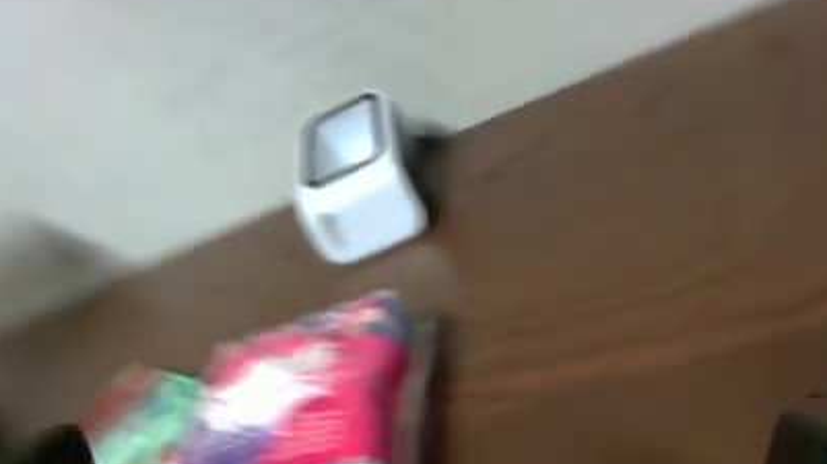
width (the barcode scanner near (359,180))	9.0 cm.
